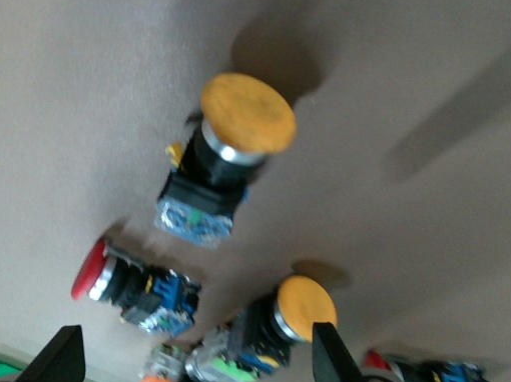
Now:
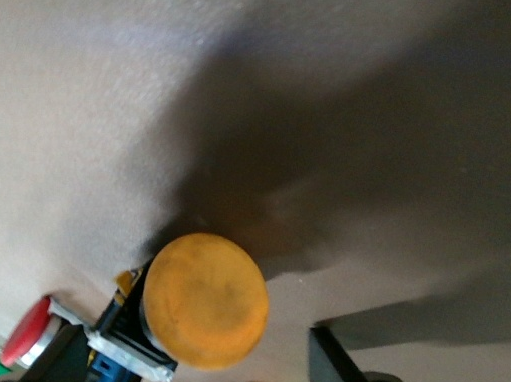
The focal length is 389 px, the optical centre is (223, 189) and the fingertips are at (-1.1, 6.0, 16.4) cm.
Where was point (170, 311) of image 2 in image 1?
[223, 108]
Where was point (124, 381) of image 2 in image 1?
[183, 301]
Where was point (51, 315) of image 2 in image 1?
[106, 257]
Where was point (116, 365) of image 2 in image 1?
[174, 281]
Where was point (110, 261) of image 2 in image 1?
[157, 158]
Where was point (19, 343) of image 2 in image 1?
[84, 281]
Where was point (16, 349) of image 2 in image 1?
[82, 287]
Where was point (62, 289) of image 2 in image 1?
[114, 223]
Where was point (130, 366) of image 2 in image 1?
[191, 234]
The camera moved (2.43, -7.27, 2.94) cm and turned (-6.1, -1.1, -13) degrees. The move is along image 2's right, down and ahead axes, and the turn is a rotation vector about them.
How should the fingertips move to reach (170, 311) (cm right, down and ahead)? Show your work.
Same point in image 1: (223, 108)
Lens distortion: small
Corrected for the turn = (223, 108) rotated by (6.1, 1.1, 13) degrees = (254, 67)
Shift in y = 67 - 311 = -244 px
Pixels from centre = 67 - 189 = -122 px
Depth = (focal length * move down - pixels from centre * move ahead) / shift = (389 * (-7.27) - (-122) * 2.94) / (-244) = (-2828.03 - (-358.68)) / (-244) = -2469.35 / (-244) = 10.1 cm
Right of the camera = (x - centre x) * depth / focal length = (170 - 223) * 10.1 / 389 = -1.4 cm
Down from the camera = (y - centre y) * depth / focal length = (311 - 189) * 10.1 / 389 = 3.2 cm
Offset = (right, down, depth) - fingertips = (-1.4, 3.2, 10.1) - (-1.1, 6.0, 16.4) = (-0.3, -2.8, -6.3) cm
Between the fingers? no
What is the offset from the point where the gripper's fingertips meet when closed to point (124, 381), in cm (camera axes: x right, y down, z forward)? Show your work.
Same point in image 1: (183, 301)
Lens distortion: small
Corrected for the turn = (183, 301) rotated by (6.1, 1.1, 13) degrees = (172, 247)
Shift in y = 247 - 381 = -134 px
Pixels from centre = 247 - 189 = 58 px
Depth = (focal length * move down - pixels from centre * move ahead) / shift = (389 * (-7.27) - 58 * 2.94) / (-134) = (-2828.03 - 170.52) / (-134) = -2998.55 / (-134) = 22.4 cm
Right of the camera: about -5.8 cm
Down from the camera: about 11.2 cm
Offset = (right, down, depth) - fingertips = (-5.8, 11.2, 22.4) - (-1.1, 6.0, 16.4) = (-4.7, 5.2, 6.0) cm
Between the fingers? no
